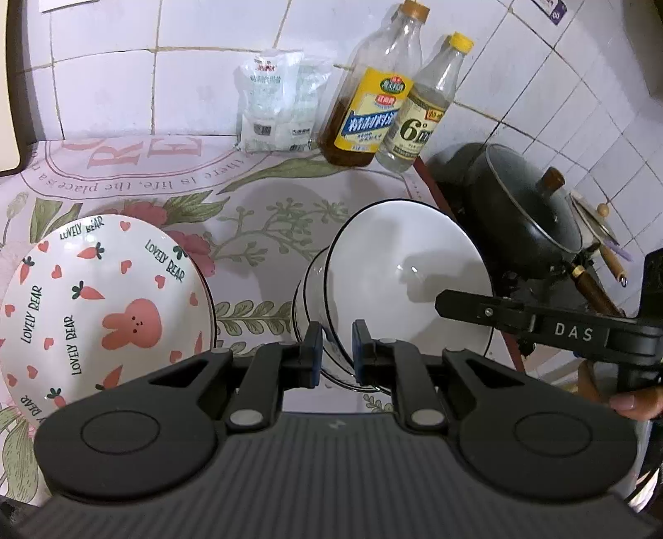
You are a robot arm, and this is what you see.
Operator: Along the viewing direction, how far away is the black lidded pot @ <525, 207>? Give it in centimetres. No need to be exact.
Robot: About 39 centimetres.
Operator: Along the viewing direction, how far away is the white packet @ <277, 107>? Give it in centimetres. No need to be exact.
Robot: About 35 centimetres.
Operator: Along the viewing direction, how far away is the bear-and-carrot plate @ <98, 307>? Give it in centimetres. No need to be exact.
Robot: About 20 centimetres.
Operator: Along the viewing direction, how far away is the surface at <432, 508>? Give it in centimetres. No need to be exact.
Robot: About 4 centimetres.
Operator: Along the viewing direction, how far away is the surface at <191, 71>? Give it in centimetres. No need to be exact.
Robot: About 31 centimetres.
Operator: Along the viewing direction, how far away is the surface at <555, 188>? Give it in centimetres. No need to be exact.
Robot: About 42 centimetres.
